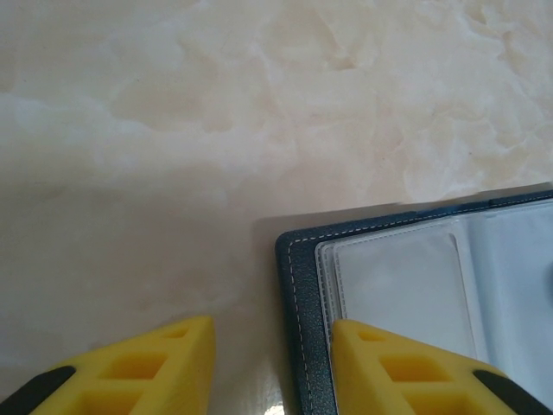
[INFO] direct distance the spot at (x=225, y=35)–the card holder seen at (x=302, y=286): 85 millimetres.
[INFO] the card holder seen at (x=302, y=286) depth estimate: 104 millimetres.
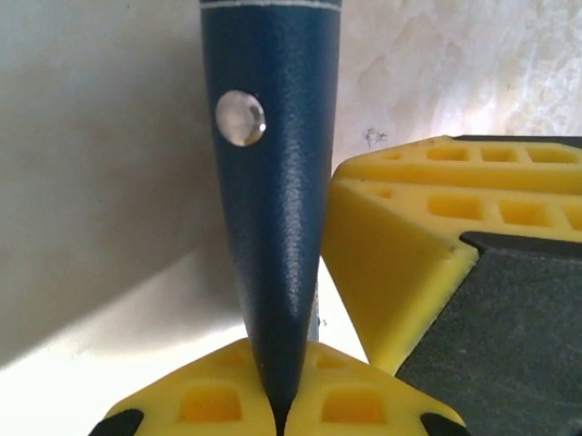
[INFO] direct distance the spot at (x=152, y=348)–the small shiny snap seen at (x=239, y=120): 87 millimetres.
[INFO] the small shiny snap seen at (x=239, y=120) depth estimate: 52 millimetres.
